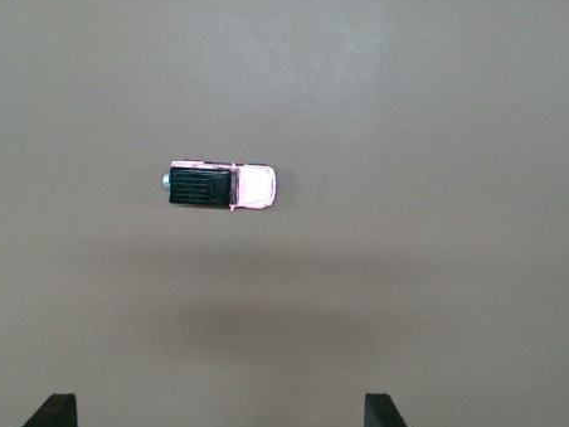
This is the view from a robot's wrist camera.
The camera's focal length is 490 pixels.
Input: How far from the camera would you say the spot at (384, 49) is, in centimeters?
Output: It's about 57.9 cm away.
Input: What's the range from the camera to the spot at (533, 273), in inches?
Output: I'd say 24.6 in.
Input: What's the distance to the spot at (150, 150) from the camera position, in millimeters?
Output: Around 596 mm.
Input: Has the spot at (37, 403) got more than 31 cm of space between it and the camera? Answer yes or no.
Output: yes
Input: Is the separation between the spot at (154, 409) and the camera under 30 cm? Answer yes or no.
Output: no
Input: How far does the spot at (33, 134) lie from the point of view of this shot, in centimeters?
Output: Looks like 59.0 cm.
